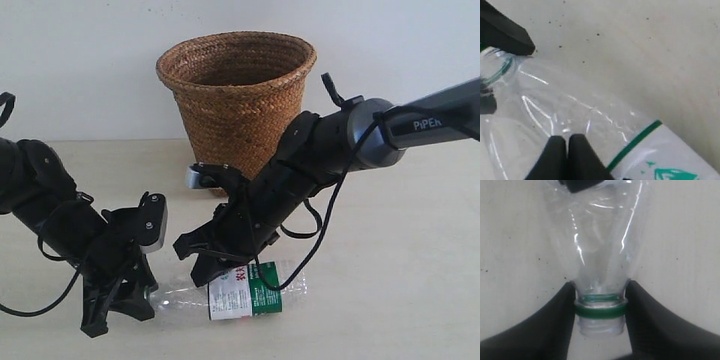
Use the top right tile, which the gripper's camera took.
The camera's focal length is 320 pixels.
<question>For this image, determine the depth of pixel (643, 103).</question>
<answer>14.8 centimetres.</answer>
<question>Range to pixel (617, 59)?</question>
<answer>15.2 centimetres.</answer>
<question>Pixel (672, 69) is how far from pixel (639, 67)?</question>
<answer>1.4 centimetres.</answer>
<question>If I drew a straight line from pixel (494, 41) to pixel (669, 107), how long would it be?</question>
<answer>8.3 centimetres.</answer>
<question>What's the distance from my viewpoint to pixel (494, 41)?</question>
<answer>14.1 centimetres.</answer>
<question>If I drew a straight line from pixel (517, 47) to pixel (643, 103), how long would it be?</question>
<answer>6.5 centimetres.</answer>
